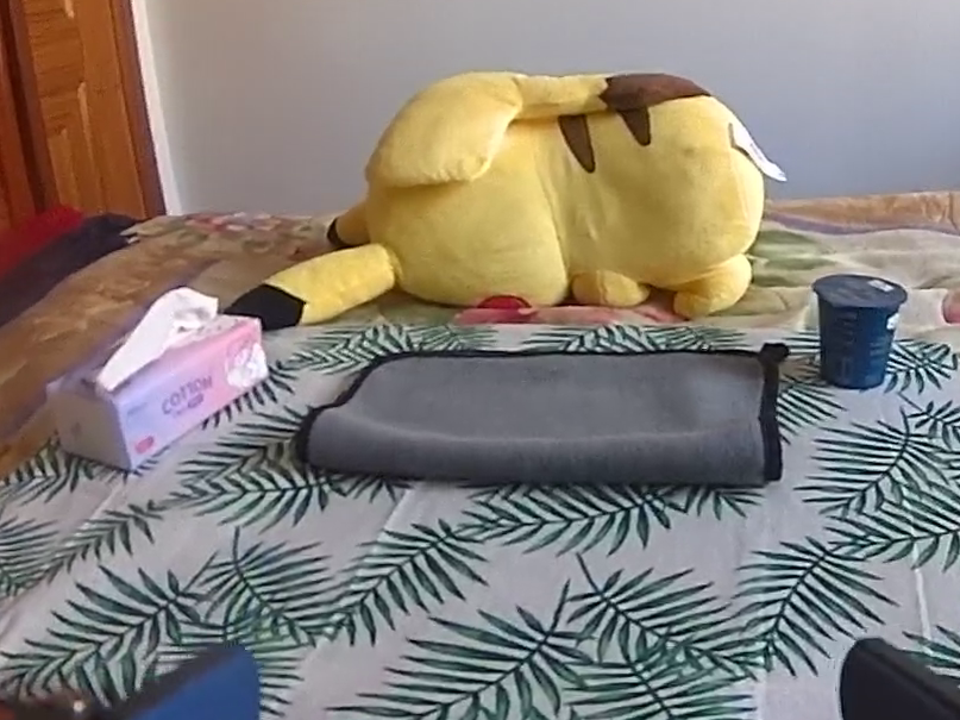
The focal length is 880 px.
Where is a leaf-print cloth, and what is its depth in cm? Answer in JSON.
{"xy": [619, 667], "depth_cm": 36.7}
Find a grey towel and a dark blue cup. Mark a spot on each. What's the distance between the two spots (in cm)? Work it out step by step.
Grey towel: at (546, 419), depth ≈ 55.1 cm
Dark blue cup: at (857, 306), depth ≈ 56.2 cm
Difference in the image plane ≈ 22.1 cm
Depth difference = 56.2 − 55.1 = 1.1 cm
Straight-line distance = √(difference in the image plane² + depth difference²) = √(22.1² + 1.1²) = 22.1 cm
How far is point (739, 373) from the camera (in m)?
0.59
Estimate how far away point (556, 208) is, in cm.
78.9
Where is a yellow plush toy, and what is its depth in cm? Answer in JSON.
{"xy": [598, 188], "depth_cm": 77.6}
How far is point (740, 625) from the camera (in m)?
0.39
